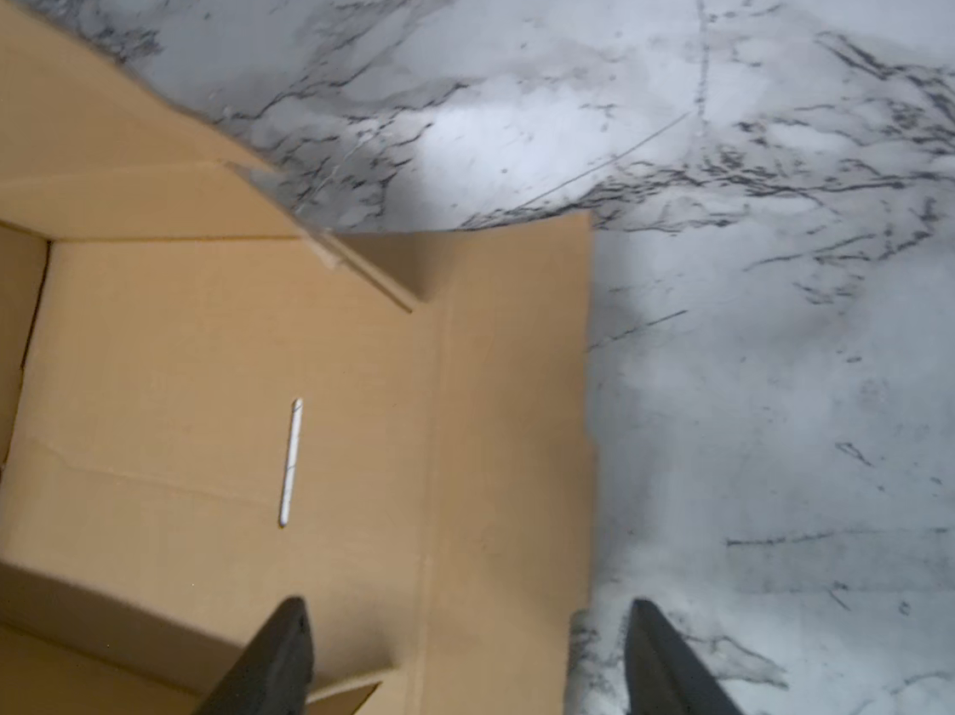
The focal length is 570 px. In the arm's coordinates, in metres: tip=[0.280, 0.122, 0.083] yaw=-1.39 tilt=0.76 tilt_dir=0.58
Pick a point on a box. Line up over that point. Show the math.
Box: pixel (60, 553)
Where the gripper would land: (553, 557)
Offset right in the image: about -0.194 m
Offset up in the image: about -0.009 m
Image right, in the arm's axes = (cos(yaw), sin(yaw)) = (cos(-1.39), sin(-1.39)) = (0.180, -0.984)
Image up, in the arm's axes = (-sin(yaw), cos(yaw)) = (0.984, 0.180)
Move = offset right * image right + offset up * image up = -0.194 * (0.180, -0.984) + (-0.009) * (0.984, 0.180) = (-0.044, 0.189) m
Target = tip + move = (0.280, 0.122) + (-0.044, 0.189) = (0.236, 0.311) m
Length of the move = sqrt((-0.044)^2 + 0.189^2) = 0.194 m
Already lined up (within 0.02 m)? 0.194 >= 0.02, so no
